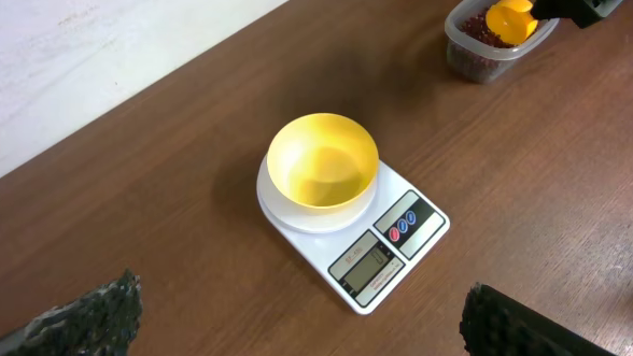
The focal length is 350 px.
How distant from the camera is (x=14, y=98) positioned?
43.8 centimetres

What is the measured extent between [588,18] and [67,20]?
1.925 ft

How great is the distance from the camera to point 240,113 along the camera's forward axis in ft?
1.718

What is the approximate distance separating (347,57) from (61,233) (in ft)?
1.588

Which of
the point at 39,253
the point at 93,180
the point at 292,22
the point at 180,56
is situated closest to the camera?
the point at 39,253

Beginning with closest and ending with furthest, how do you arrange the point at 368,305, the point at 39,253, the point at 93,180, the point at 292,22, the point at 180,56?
the point at 368,305 < the point at 39,253 < the point at 93,180 < the point at 180,56 < the point at 292,22

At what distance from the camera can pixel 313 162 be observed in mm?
423

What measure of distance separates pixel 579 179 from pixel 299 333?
0.393 meters

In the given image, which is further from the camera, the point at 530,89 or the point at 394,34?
the point at 394,34

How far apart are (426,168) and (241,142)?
25.6 centimetres

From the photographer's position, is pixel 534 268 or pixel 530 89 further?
pixel 530 89

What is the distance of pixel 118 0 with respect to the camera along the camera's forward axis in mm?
453

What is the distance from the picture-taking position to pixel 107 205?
0.455 metres

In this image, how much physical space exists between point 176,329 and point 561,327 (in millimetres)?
388

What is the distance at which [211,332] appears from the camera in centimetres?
37.1

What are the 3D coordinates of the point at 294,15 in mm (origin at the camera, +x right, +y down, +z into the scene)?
(-41, -297, 635)

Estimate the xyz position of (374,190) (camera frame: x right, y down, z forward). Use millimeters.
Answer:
(67, 15, 412)

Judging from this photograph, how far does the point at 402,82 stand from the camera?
21.29 inches

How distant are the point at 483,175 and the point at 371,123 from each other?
0.163m

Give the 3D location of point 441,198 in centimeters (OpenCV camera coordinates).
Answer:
(15.6, 2.5, 43.8)

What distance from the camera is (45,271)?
0.413 m

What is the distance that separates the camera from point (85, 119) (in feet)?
1.713
